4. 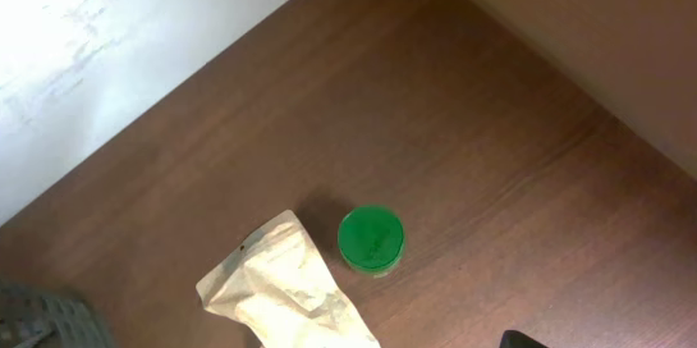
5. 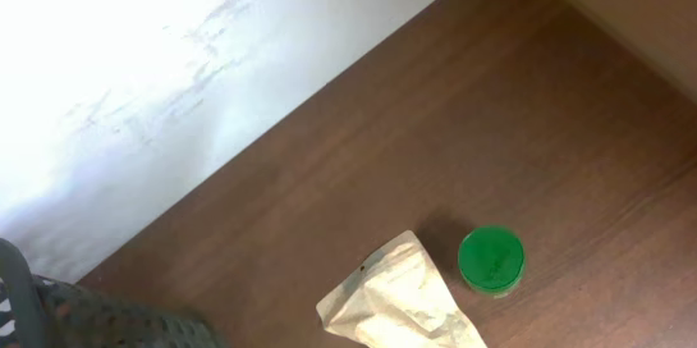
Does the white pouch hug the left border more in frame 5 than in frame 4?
No.
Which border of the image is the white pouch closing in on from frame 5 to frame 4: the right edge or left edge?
Left edge.
